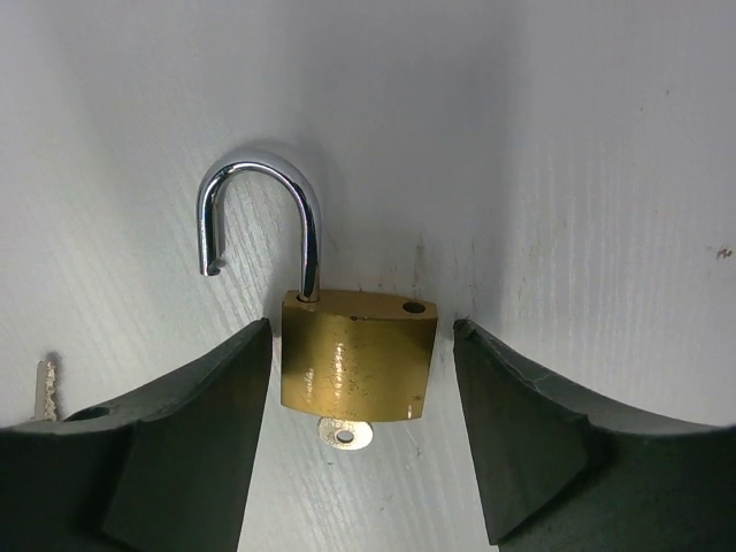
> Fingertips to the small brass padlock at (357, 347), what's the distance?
Approx. 0.013 m.
